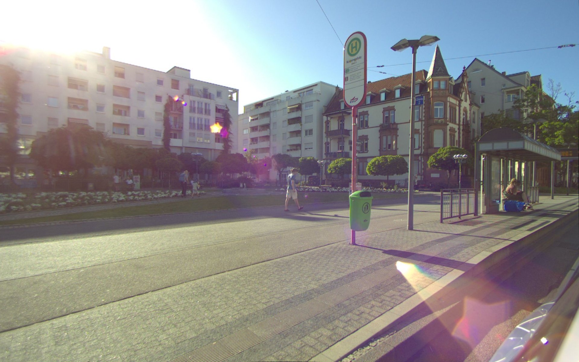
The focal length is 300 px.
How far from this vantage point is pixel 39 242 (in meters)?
6.66

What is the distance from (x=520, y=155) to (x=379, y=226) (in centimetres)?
1047

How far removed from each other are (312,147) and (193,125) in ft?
78.9

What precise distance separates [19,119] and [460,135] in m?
62.2

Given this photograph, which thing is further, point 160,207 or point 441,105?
point 441,105

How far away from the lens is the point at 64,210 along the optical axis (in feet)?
38.6

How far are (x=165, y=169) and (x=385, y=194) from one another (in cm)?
2262

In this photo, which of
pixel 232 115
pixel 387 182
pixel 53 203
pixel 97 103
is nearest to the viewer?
pixel 53 203

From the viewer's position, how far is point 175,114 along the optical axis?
5363 cm

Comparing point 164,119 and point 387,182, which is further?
point 164,119

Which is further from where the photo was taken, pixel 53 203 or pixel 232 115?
pixel 232 115

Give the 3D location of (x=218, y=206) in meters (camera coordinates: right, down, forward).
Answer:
(-3.13, 1.30, 13.89)

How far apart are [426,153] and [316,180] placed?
1762 cm

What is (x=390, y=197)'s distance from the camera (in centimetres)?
2150

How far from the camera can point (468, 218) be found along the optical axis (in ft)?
30.1

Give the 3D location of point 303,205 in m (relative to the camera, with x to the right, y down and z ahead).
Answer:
(0.84, 1.25, 13.88)

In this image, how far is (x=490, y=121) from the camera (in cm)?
4556

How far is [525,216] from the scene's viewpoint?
952 cm

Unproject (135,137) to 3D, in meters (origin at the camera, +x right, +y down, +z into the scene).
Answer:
(-24.04, -6.20, 48.05)

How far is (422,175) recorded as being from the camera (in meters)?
44.2

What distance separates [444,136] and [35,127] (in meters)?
56.0

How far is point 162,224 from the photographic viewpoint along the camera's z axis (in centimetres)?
927

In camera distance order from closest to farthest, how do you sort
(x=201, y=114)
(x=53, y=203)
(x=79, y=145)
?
(x=53, y=203)
(x=79, y=145)
(x=201, y=114)
